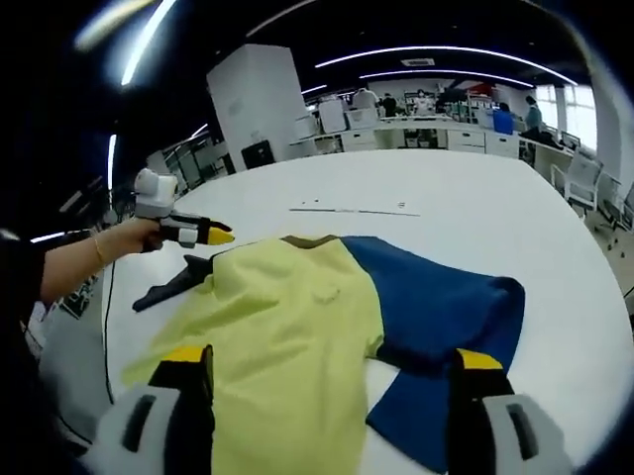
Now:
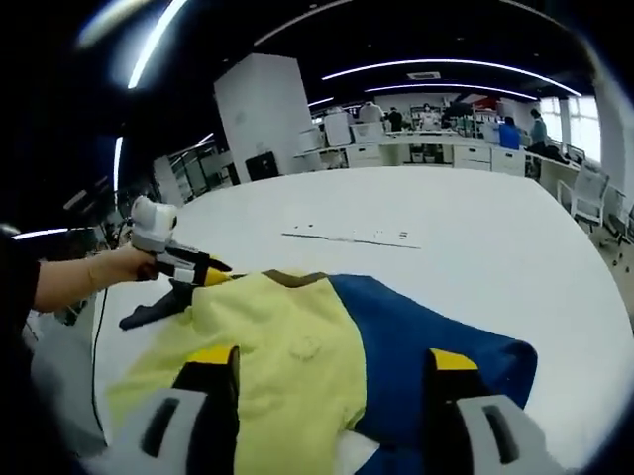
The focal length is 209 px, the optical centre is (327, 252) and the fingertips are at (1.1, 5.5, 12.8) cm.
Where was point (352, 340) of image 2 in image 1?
[365, 285]
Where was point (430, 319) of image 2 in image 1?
[430, 267]
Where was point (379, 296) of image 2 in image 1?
[385, 251]
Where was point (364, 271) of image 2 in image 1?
[370, 233]
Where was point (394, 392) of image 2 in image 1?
[408, 323]
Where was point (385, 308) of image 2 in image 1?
[391, 259]
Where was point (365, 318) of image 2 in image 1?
[375, 267]
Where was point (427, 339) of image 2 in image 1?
[429, 282]
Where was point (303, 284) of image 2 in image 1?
[317, 245]
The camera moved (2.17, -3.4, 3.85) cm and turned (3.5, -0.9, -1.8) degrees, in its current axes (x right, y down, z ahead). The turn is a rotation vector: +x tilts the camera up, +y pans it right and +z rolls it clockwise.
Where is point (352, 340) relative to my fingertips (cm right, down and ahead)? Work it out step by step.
In image 1: (365, 285)
Lens distortion: too large to triangulate
Depth ≈ 19.3 cm
Right of the camera ≈ 2.4 cm
Down from the camera ≈ 8.7 cm
Offset = (right, down, depth) - fingertips = (2.4, 8.7, 19.3) - (1.1, 5.5, 12.8) = (1.3, 3.2, 6.5) cm
Would closing now pinch that exact spot? no
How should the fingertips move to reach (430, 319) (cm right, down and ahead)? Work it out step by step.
In image 1: (430, 267)
Lens distortion: too large to triangulate
Depth ≈ 19.3 cm
Right of the camera ≈ 10.8 cm
Down from the camera ≈ 7.0 cm
Offset = (right, down, depth) - fingertips = (10.8, 7.0, 19.3) - (1.1, 5.5, 12.8) = (9.7, 1.5, 6.5) cm
Would closing now pinch that exact spot? no
